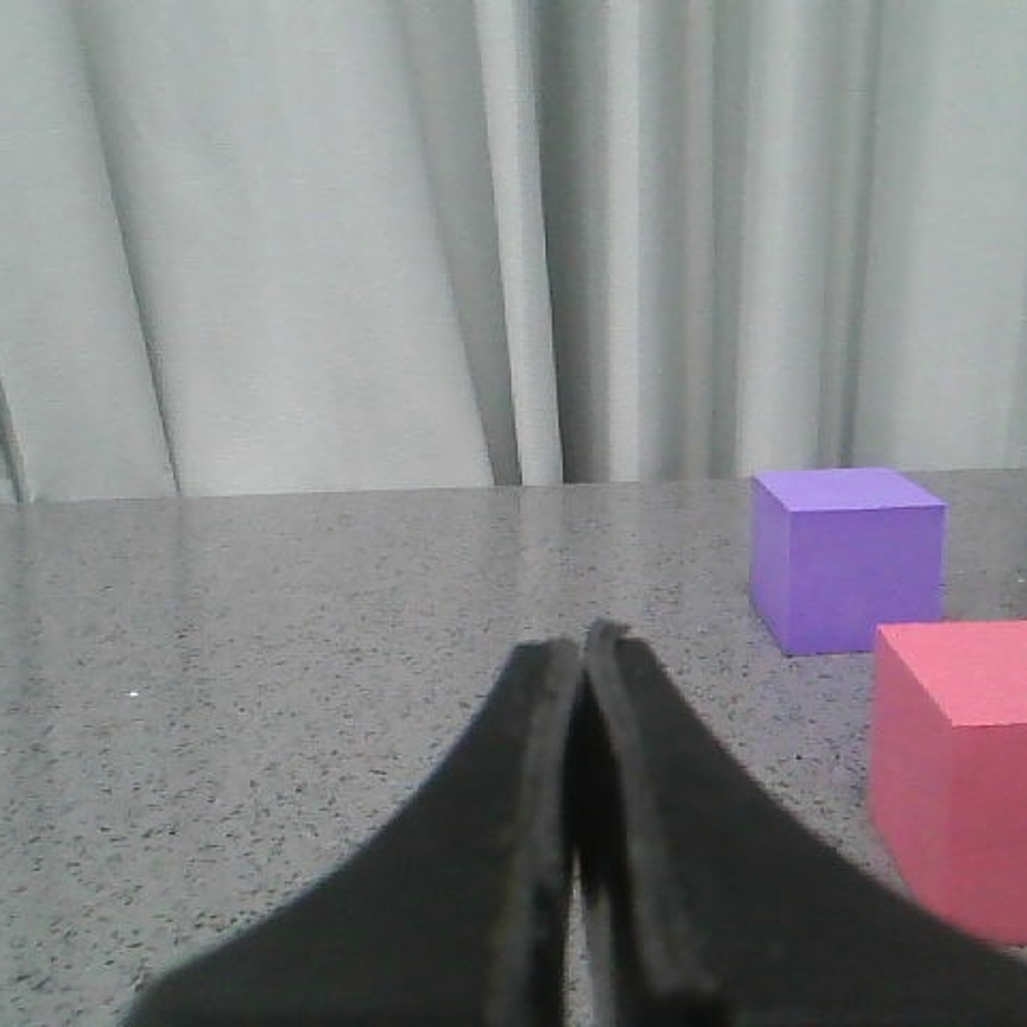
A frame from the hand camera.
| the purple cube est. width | 7.8 cm. |
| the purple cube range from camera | 40.4 cm. |
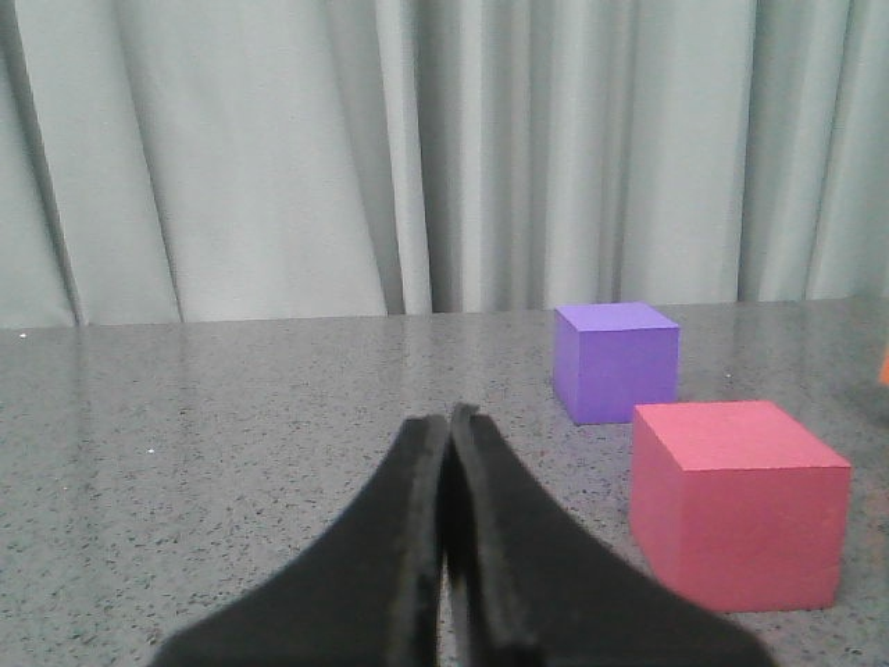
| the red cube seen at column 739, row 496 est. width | 8.4 cm. |
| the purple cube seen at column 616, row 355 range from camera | 40.4 cm. |
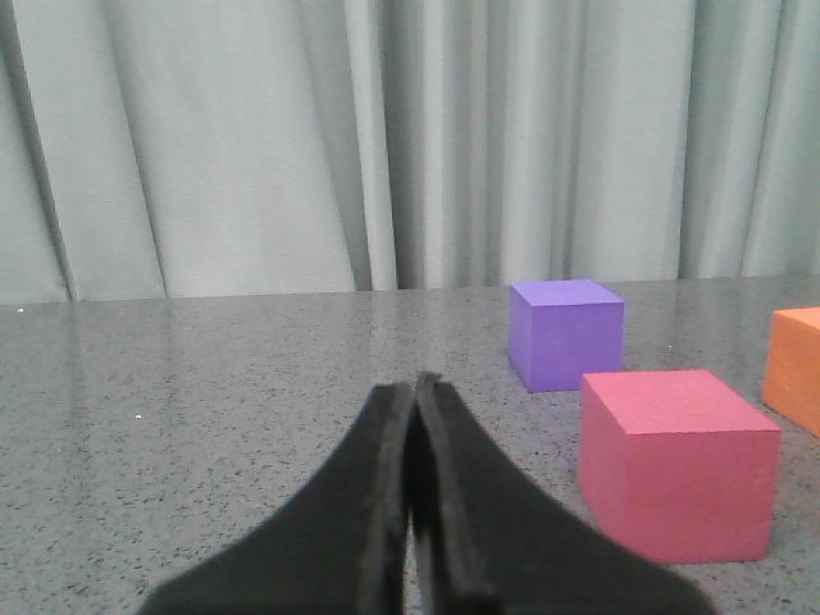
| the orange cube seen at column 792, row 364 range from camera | 36.5 cm. |
